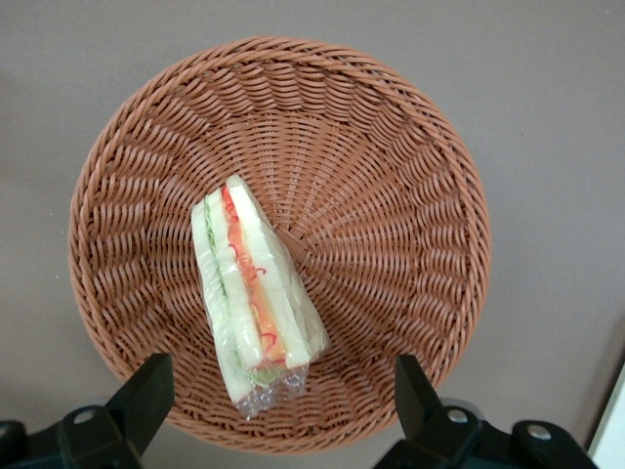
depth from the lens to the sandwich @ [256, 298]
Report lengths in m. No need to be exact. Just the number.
0.22

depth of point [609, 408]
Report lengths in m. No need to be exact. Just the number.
0.33

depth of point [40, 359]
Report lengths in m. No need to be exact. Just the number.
0.32

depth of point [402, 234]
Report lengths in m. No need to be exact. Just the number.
0.30

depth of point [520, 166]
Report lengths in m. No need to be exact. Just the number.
0.31

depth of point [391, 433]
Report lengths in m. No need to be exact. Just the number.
0.34

